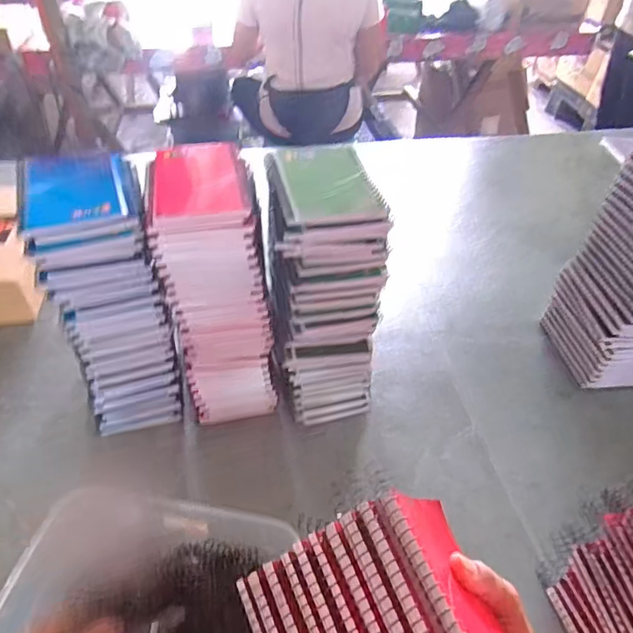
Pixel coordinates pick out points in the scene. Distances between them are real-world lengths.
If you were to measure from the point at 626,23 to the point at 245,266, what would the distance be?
2.28 m

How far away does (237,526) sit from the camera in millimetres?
485

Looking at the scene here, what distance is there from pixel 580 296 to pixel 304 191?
414 millimetres

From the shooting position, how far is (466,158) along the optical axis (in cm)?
130.1

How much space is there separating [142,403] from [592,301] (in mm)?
559

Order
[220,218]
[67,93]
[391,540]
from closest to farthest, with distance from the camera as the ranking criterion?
[391,540], [220,218], [67,93]

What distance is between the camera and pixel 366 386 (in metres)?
0.61

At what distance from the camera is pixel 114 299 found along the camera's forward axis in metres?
0.49

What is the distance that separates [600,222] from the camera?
617mm

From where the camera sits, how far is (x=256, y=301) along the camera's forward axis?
506mm

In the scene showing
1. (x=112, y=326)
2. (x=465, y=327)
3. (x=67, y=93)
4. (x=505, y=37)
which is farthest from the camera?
(x=505, y=37)

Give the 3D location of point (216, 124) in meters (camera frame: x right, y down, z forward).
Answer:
(-0.471, -0.900, 2.409)

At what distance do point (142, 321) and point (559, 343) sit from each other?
540 mm

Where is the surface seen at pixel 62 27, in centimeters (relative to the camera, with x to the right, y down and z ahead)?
(-86.9, -98.9, 176.1)

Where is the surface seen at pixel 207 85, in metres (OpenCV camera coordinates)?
(-0.487, -1.035, 2.302)

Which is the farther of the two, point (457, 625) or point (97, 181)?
point (97, 181)

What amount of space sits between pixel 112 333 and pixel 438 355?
0.43m

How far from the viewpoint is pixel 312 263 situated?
47.1cm

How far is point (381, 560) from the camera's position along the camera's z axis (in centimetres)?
29.3

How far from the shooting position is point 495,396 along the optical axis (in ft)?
2.16

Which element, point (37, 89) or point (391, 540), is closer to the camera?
point (391, 540)

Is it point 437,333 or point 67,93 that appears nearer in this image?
point 437,333

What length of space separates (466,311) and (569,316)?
0.489ft
